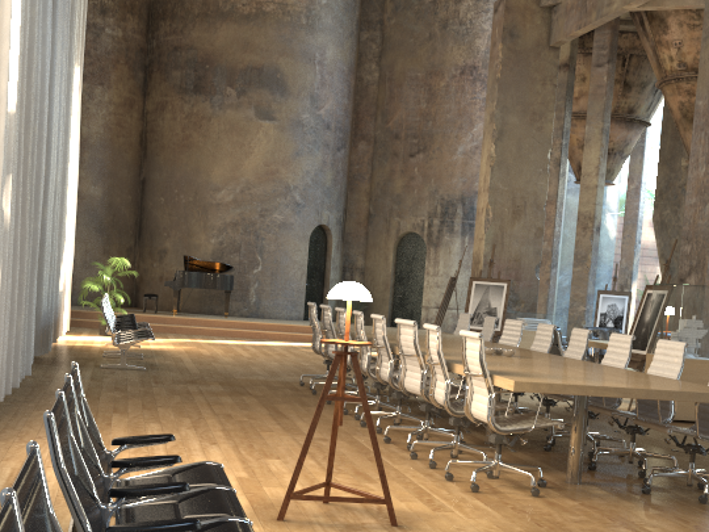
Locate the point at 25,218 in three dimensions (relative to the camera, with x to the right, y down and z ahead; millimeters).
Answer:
(-3001, -425, 10550)

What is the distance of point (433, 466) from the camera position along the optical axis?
8.17 meters

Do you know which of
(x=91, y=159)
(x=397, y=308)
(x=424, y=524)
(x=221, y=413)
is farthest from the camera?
(x=397, y=308)

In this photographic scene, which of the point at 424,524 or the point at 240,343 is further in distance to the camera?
the point at 240,343

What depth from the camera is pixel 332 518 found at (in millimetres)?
6161

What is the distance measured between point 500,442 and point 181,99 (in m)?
20.3

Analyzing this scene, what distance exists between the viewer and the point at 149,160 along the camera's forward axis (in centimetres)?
2733

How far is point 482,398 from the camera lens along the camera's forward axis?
7594 mm

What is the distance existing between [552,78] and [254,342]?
293 inches

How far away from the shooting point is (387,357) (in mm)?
10135

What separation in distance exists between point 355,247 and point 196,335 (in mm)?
6585

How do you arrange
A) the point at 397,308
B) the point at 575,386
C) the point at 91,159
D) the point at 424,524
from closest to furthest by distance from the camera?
the point at 424,524
the point at 575,386
the point at 91,159
the point at 397,308

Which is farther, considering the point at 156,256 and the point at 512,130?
the point at 156,256

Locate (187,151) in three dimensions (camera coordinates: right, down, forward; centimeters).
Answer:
(-381, -257, 2653)

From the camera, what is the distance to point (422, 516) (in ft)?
21.0

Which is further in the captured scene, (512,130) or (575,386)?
(512,130)

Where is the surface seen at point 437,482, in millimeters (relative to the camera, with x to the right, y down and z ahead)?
(556, 1442, 7594)

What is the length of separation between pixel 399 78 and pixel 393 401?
1648 centimetres

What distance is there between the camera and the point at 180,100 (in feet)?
87.5

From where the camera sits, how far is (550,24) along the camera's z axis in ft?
68.5

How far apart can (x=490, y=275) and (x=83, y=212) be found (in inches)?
425

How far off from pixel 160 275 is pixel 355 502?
69.6 feet

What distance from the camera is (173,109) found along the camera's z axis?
26780mm
